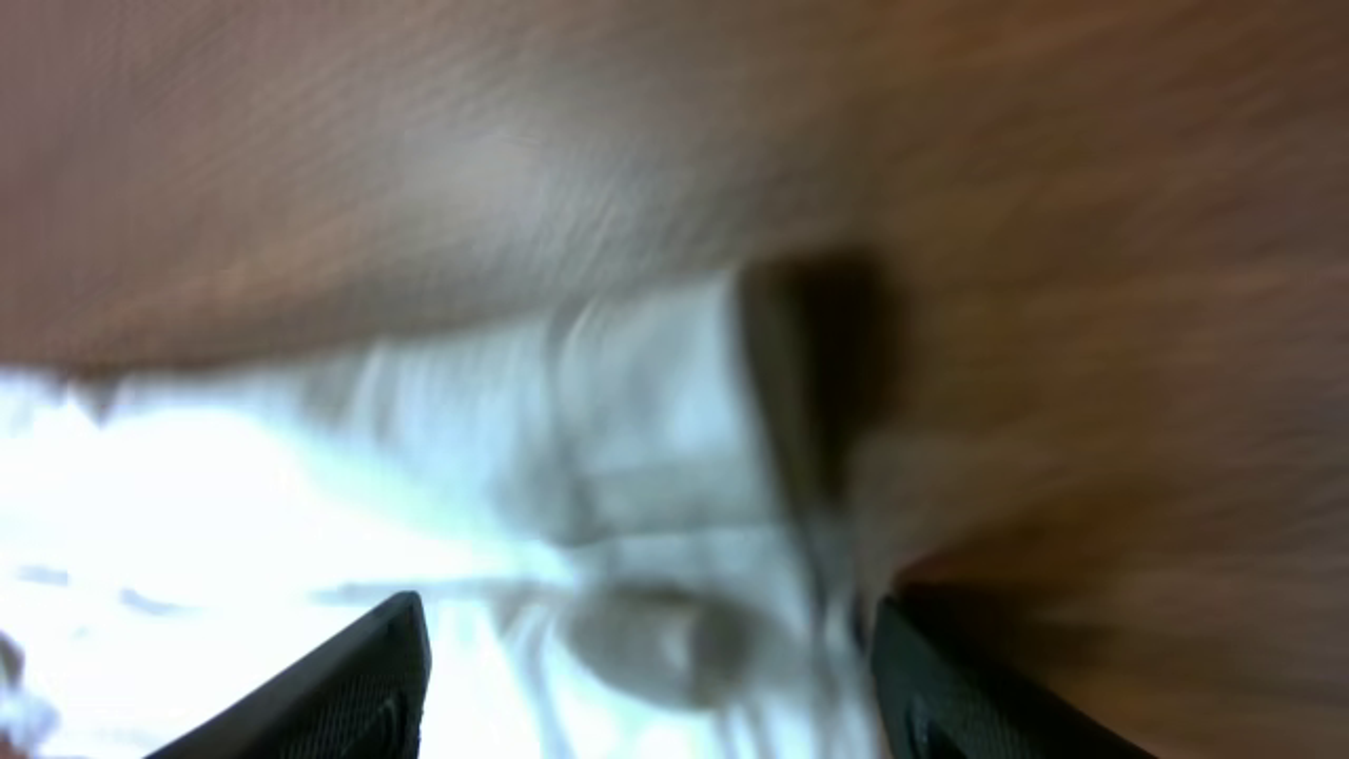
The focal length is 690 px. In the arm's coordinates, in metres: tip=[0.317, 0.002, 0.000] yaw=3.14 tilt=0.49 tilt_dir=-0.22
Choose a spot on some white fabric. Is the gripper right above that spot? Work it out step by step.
White fabric: at (536, 466)
Going straight down, the gripper lands at: (714, 568)
Gap right in the image ≈ -0.035 m
Gap up in the image ≈ 0.010 m
Image right, in the arm's axes = (cos(yaw), sin(yaw)) = (cos(3.14), sin(3.14)) = (-1.000, 0.002)
Image up, in the arm's axes = (-sin(yaw), cos(yaw)) = (-0.002, -1.000)
Move = gap right * image right + gap up * image up = -0.035 * (-1.000, 0.002) + 0.010 * (-0.002, -1.000) = (0.035, -0.010) m
New position = tip + move = (0.317, 0.002) + (0.035, -0.010) = (0.352, -0.008) m
Length of the move = sqrt(0.035^2 + (-0.010)^2) = 0.036 m
Lined up (within 0.02 m)? 0.036 >= 0.02, so no
